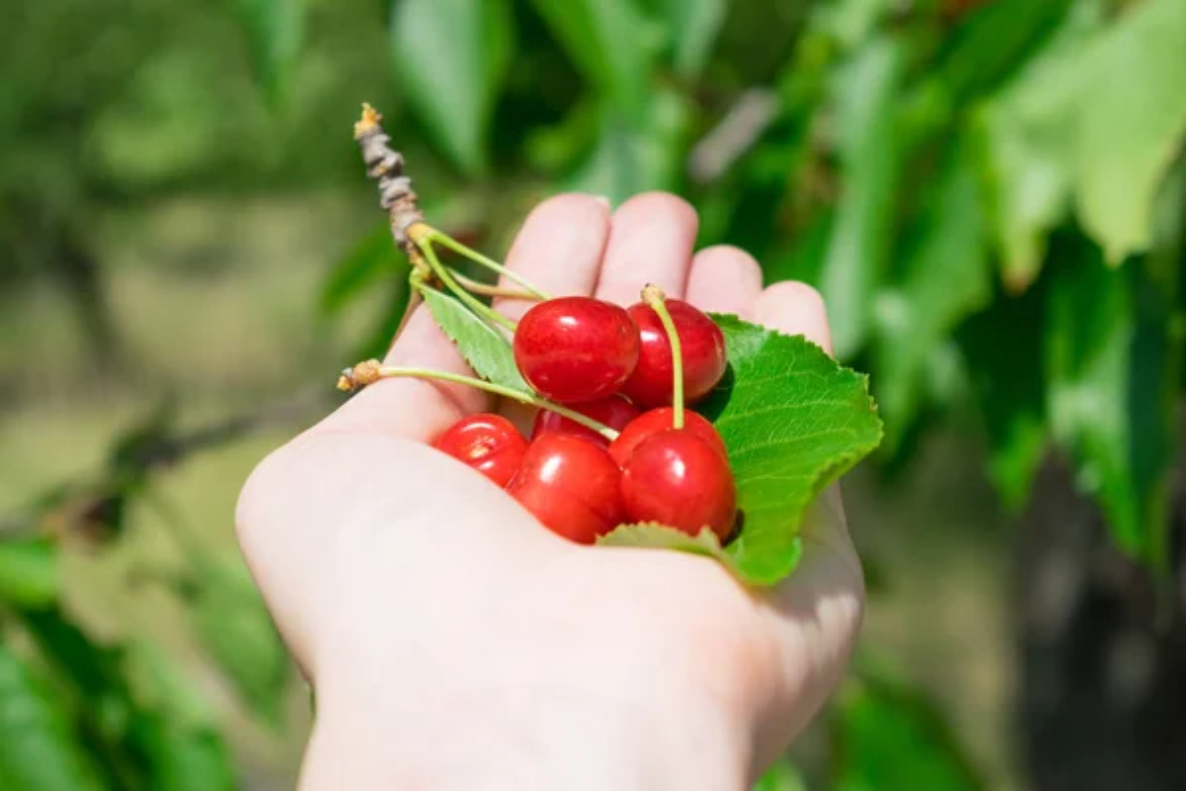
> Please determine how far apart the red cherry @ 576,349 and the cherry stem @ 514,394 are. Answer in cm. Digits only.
2.2
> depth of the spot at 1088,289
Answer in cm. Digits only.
38.2
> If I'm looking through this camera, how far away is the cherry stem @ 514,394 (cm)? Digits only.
35.4
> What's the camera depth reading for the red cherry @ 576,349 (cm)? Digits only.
33.8
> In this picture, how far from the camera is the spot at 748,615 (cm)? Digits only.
29.8
